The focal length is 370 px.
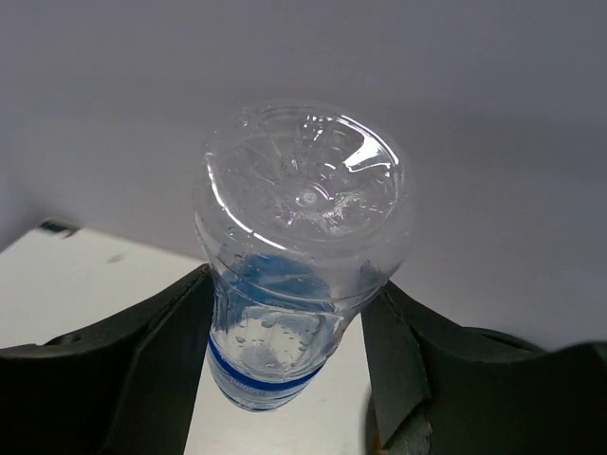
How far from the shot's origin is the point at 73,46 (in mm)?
534

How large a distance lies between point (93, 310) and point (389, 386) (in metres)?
0.717

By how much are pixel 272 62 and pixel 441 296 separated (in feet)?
1.339

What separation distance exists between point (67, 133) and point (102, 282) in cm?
28.8

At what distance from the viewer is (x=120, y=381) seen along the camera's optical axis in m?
0.074

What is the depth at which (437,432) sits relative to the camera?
6.8 centimetres

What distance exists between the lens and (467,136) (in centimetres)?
39.8

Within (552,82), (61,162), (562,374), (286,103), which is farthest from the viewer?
(61,162)

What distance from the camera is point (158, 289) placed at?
0.707 meters

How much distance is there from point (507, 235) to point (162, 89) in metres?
0.501

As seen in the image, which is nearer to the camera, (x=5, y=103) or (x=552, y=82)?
(x=552, y=82)

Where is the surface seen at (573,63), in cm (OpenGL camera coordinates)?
(23.7, 14.9, -32.3)

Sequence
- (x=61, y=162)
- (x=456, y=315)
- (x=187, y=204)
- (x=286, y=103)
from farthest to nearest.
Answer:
(x=61, y=162)
(x=187, y=204)
(x=456, y=315)
(x=286, y=103)

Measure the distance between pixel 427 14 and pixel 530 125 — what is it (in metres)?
0.149

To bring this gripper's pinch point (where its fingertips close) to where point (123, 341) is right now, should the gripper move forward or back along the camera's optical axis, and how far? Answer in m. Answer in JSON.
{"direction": "back", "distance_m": 0.073}

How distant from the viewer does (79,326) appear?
2.150 feet

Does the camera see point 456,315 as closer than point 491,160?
No

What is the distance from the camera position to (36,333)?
65.2 cm

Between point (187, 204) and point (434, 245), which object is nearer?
point (434, 245)

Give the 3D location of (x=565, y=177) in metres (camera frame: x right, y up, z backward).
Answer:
(0.274, 0.058, -0.384)

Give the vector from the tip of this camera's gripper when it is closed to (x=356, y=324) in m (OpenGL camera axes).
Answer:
(0.094, -0.137, -0.473)

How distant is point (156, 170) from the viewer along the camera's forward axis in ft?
2.106

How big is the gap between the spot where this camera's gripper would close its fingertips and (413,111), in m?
0.322

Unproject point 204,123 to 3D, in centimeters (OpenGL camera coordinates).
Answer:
(-14.3, 15.7, -53.1)

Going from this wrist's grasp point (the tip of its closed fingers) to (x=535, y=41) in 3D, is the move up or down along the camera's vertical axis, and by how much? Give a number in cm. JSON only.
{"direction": "up", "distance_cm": 18.6}

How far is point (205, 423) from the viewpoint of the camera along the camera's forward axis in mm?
521

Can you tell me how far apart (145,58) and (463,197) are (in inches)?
17.84
